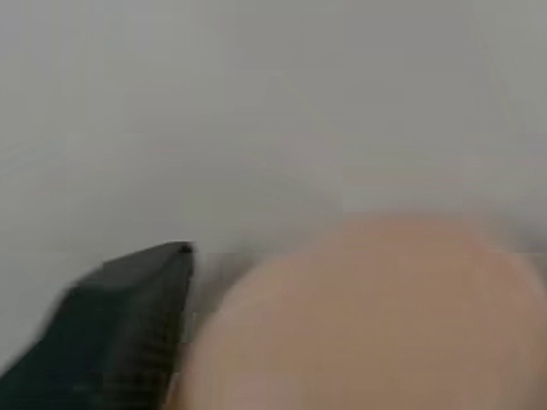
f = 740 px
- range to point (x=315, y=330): 7.8 centimetres.
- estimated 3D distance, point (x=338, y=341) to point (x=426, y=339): 0.9 centimetres.
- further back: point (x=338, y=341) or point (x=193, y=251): Point (x=193, y=251).
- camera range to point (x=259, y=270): 9.1 centimetres.
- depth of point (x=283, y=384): 7.5 centimetres.
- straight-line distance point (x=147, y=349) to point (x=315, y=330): 2.0 centimetres.
